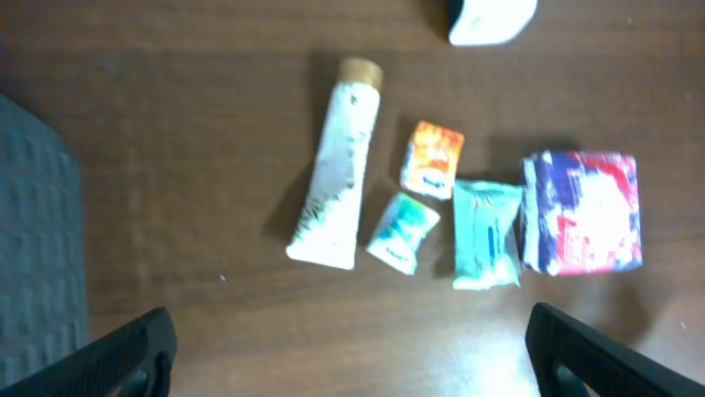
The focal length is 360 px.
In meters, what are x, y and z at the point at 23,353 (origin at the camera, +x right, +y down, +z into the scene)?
(-0.211, 0.099, 0.227)

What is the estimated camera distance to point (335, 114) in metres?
0.366

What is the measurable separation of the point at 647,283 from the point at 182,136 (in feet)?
1.975

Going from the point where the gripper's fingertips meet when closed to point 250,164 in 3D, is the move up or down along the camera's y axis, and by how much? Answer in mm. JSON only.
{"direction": "up", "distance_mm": 70}

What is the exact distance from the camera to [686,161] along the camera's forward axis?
49.9cm

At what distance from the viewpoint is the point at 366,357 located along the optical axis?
38.8 centimetres

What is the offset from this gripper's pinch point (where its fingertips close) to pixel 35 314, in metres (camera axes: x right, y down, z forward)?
(-0.219, 0.046, 0.150)

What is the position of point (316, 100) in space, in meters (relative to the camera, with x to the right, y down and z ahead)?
(-0.041, -0.110, 0.400)

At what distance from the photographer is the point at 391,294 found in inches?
15.70

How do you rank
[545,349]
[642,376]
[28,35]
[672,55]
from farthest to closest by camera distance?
[672,55] → [28,35] → [545,349] → [642,376]

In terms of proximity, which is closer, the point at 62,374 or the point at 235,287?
the point at 62,374

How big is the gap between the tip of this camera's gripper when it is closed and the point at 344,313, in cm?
30.5

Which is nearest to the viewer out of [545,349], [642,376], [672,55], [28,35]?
[642,376]

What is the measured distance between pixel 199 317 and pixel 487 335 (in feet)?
1.050

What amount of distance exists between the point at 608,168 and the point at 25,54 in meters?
0.619

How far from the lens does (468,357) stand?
411 millimetres

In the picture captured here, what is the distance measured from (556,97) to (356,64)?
28.2cm

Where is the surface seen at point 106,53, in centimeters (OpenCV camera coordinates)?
(-25.2, -14.8, 36.0)

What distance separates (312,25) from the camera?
1.332 ft

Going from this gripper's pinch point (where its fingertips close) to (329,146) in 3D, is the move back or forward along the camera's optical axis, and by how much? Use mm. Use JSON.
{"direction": "forward", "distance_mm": 271}

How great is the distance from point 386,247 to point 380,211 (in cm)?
5.2

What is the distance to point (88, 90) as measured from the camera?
1.161 feet

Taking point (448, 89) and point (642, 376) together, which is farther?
point (448, 89)

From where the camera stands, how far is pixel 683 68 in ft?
1.676

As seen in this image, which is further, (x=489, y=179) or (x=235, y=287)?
(x=489, y=179)

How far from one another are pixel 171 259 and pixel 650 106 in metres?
0.642

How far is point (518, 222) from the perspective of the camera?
42.9 cm
